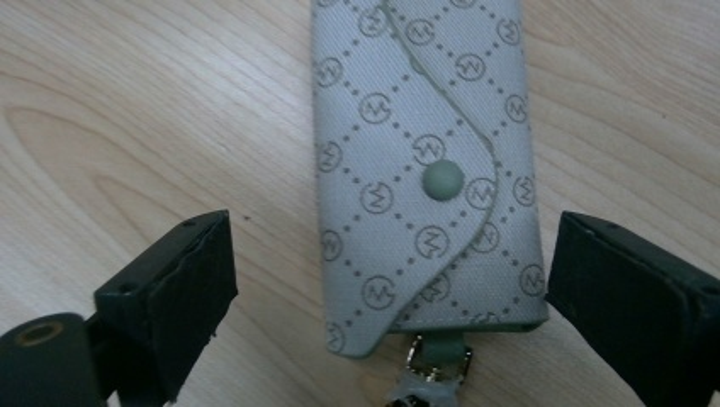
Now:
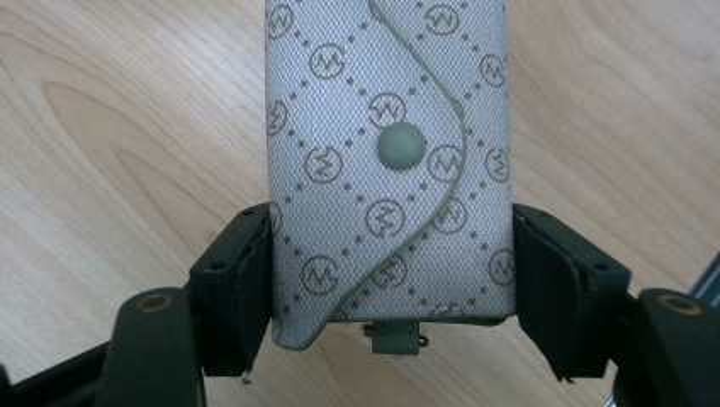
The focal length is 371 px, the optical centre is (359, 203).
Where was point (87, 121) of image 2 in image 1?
[58, 146]
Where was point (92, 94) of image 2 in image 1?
[61, 114]
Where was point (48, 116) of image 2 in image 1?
[14, 146]
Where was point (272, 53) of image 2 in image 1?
moved
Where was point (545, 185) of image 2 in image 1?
[646, 151]
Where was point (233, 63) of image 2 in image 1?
[219, 53]
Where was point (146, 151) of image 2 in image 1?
[128, 174]
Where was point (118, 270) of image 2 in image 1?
hidden
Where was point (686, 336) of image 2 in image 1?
on the gripper
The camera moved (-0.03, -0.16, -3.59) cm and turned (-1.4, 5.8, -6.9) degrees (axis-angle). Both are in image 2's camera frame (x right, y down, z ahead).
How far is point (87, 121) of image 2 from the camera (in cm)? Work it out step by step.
Same point in image 1: (58, 146)
Lens distortion: small
Corrected for the turn = (58, 146) rotated by (1.4, -5.8, 6.9) degrees = (-1, 89)
Disparity in x = -1 - 87 = -88 px
Pixels from centre = -1 - 359 = -360 px
Depth = (focal length * move right - pixels from centre * move ahead) / disparity = (371 * (-0.03) - (-360) * (-3.59)) / (-88) = (-11.13 - 1292.4) / (-88) = -1303.53 / (-88) = 14.8 cm
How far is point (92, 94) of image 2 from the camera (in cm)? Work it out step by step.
Same point in image 1: (61, 114)
Lens distortion: small
Corrected for the turn = (61, 114) rotated by (1.4, -5.8, 6.9) degrees = (6, 54)
Disparity in x = 6 - 92 = -86 px
Pixels from centre = 6 - 359 = -353 px
Depth = (focal length * move right - pixels from centre * move ahead) / disparity = (371 * (-0.03) - (-353) * (-3.59)) / (-86) = (-11.13 - 1267.27) / (-86) = -1278.4 / (-86) = 14.9 cm
